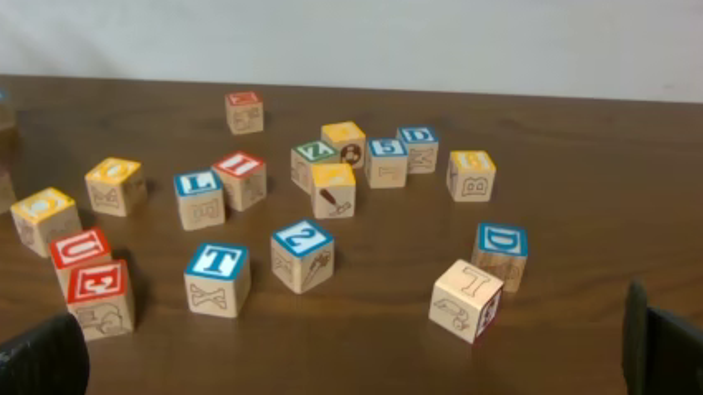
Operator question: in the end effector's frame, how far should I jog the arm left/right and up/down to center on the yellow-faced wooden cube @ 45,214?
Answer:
Shift 199 millimetres to the left and 99 millimetres down.
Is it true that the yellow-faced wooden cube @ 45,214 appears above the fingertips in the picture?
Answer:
Yes.
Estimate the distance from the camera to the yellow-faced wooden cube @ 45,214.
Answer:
Close to 345 millimetres.
